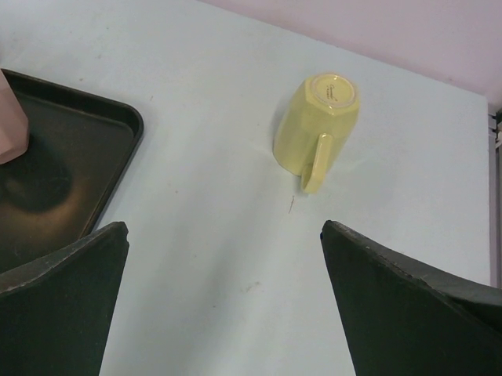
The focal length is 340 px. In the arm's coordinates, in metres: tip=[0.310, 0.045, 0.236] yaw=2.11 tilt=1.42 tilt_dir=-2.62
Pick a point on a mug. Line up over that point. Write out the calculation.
Mug: at (318, 121)
Going straight down, the gripper lands at: (205, 317)
Error right in the picture ≈ 0.109 m
Error up in the picture ≈ 0.178 m
Picture right, in the arm's axes = (cos(yaw), sin(yaw)) = (cos(2.11), sin(2.11)) = (-0.513, 0.858)
Picture up, in the arm's axes = (-sin(yaw), cos(yaw)) = (-0.858, -0.513)
Move = error right × picture right + error up × picture up = 0.109 × (-0.513, 0.858) + 0.178 × (-0.858, -0.513) = (-0.209, 0.002) m
New position = tip + move = (0.310, 0.045) + (-0.209, 0.002) = (0.101, 0.047) m
Distance to move = √((-0.209)² + 0.002²) = 0.209 m
Already lined up (within 0.02 m)? 0.209 ≥ 0.02, so no
